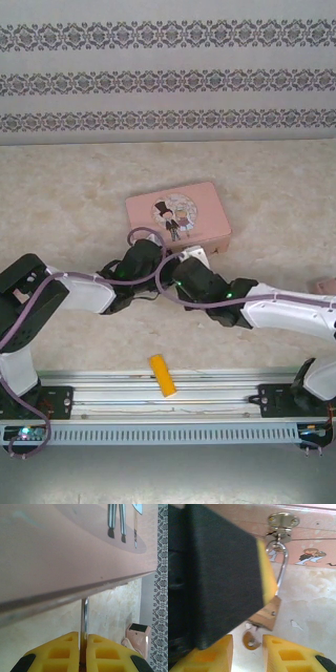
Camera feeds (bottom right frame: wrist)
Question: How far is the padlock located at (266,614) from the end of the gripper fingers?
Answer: about 2.2 cm

